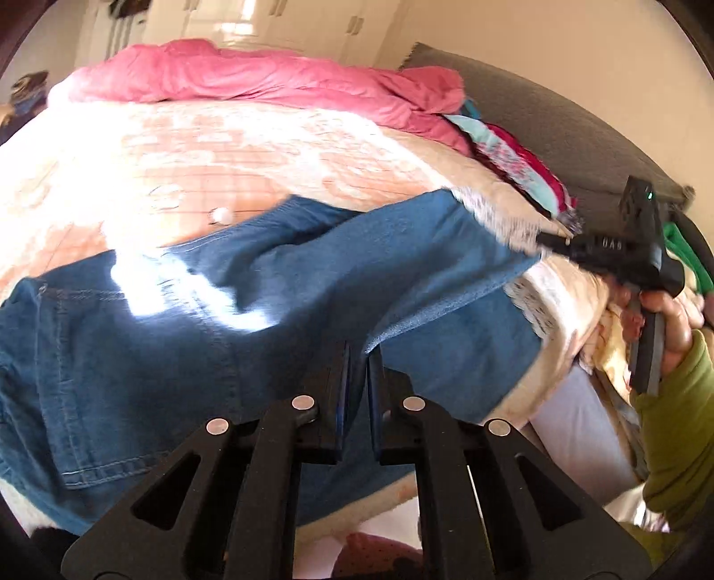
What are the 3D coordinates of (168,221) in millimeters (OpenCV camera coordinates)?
(-179, -59, 212)

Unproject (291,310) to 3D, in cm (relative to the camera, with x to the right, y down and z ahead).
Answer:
(-4.4, 1.7, 17.9)

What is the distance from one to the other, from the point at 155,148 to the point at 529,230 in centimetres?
53.3

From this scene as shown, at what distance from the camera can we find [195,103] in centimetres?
51.4

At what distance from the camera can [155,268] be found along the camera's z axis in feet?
0.550

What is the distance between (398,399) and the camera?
0.080 metres

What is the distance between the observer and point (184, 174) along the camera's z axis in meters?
0.273

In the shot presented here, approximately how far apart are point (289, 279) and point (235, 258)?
0.046 metres

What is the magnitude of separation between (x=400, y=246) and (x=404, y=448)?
0.204m

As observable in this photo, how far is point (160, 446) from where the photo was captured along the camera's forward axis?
0.300ft

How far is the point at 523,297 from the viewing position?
298mm

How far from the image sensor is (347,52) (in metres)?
2.076

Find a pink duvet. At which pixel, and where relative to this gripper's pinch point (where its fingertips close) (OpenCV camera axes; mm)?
(267,84), offset (-269, -635, 506)

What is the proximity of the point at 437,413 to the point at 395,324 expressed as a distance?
0.208 feet

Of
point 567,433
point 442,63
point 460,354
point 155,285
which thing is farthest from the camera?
point 442,63

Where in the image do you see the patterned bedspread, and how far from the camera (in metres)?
(222, 147), 0.351 metres

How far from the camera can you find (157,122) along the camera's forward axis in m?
0.369

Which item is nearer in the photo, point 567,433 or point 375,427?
point 375,427

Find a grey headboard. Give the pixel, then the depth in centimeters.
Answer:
(535, 116), 104.3 centimeters

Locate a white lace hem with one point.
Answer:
(504,222)

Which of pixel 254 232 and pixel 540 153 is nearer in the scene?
pixel 254 232

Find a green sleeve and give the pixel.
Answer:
[670, 423]
